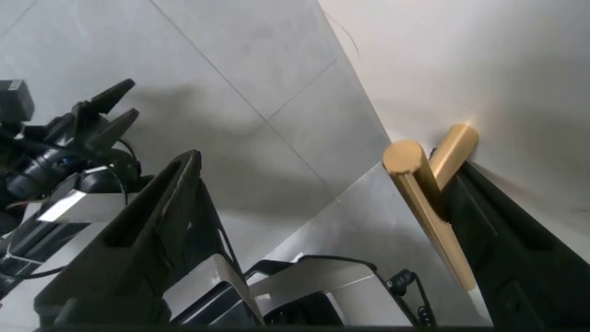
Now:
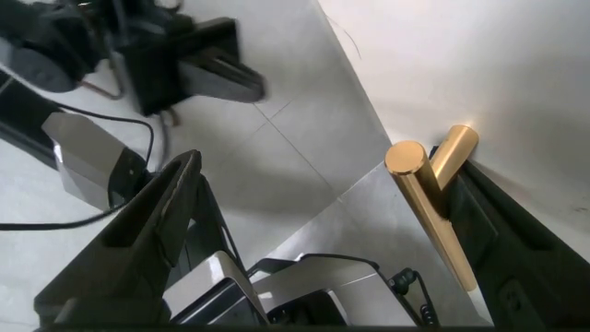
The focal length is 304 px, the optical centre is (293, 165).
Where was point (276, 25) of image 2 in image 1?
[273, 24]
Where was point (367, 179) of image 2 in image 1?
[365, 179]
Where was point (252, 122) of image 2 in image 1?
[249, 122]
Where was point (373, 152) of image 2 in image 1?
[371, 152]
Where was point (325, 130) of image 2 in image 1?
[323, 130]
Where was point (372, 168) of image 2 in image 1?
[370, 168]
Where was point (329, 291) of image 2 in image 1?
[327, 293]
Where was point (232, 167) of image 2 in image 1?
[229, 168]
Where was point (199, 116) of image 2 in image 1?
[197, 117]
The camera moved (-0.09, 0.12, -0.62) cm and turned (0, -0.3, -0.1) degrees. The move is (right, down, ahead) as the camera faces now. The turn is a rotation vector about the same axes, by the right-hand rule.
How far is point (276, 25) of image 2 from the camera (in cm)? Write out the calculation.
Same point in image 1: (273, 24)
Lens distortion: small
With the camera's turn undone = (273, 24) rotated by (0, 0.3, 0.1) degrees = (275, 24)
Shift in x = 275 - 276 = -1 px, too small to triangulate
Estimated depth ≈ 53.9 cm
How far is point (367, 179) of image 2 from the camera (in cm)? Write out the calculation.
Same point in image 1: (365, 179)
Lens distortion: small
With the camera's turn undone = (365, 179) rotated by (0, 0.3, 0.1) degrees = (367, 179)
Shift in x = 367 - 367 = 0 px, too small to triangulate
Estimated depth ≈ 87.3 cm
